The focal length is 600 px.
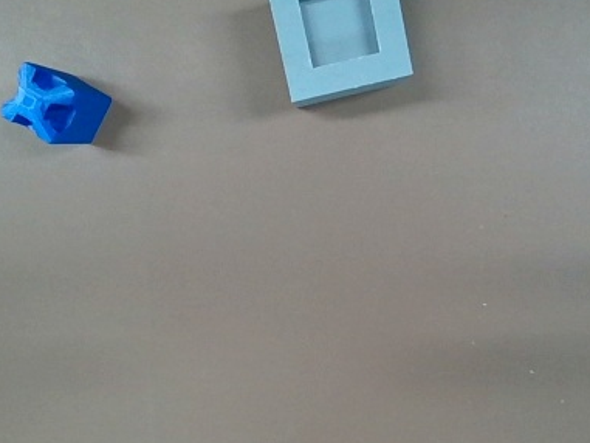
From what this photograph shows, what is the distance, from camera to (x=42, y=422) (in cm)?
55.7

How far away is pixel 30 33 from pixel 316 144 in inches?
10.27

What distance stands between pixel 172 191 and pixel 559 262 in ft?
1.141

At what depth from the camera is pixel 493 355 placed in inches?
21.19

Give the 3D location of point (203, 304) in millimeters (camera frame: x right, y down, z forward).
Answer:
(-83, 76, 539)

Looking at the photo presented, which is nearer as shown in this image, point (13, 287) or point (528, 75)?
point (528, 75)

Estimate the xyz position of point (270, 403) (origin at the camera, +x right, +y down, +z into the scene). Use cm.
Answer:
(-2.3, 17.0, 54.9)

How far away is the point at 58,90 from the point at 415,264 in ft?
1.064

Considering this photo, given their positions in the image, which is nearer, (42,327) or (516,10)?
(516,10)

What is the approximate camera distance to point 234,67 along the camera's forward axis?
1.679 ft

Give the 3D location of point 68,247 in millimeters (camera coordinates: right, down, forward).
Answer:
(-203, 23, 535)

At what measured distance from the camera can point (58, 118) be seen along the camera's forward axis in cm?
46.2

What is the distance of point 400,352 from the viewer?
1.772 ft

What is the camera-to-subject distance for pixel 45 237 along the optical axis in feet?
1.754

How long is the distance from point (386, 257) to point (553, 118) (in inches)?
7.28

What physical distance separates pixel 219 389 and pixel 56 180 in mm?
239

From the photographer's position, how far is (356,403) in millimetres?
547

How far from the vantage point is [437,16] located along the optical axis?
503 mm

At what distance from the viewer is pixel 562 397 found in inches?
21.31

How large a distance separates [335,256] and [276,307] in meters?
0.071
